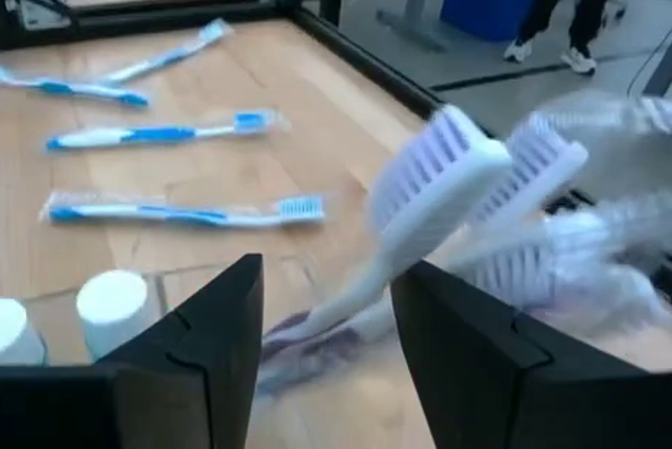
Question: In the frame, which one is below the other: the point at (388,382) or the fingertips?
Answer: The point at (388,382) appears below the fingertips in the frame.

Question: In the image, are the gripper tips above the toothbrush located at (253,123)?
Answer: No.

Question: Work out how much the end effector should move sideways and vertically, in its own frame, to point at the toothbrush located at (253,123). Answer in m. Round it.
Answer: Go 0.04 metres to the left and 0.03 metres down.

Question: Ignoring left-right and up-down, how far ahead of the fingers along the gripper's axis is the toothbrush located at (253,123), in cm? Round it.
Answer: The toothbrush located at (253,123) is 31 centimetres ahead.

